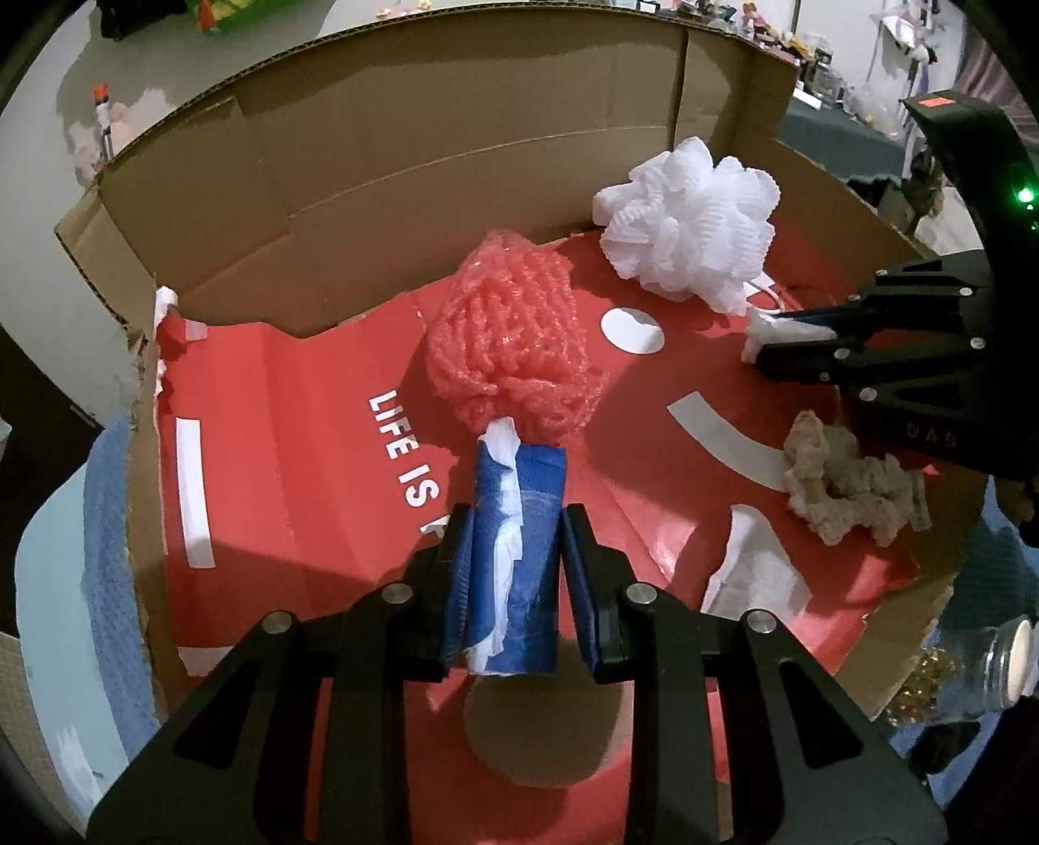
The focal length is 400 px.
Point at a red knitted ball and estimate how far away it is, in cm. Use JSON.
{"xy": [506, 338], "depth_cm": 12.0}
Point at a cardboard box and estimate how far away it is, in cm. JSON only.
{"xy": [341, 174], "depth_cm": 13.1}
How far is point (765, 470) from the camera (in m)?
0.14
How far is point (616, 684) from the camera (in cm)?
10.4
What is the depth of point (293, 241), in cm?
14.2
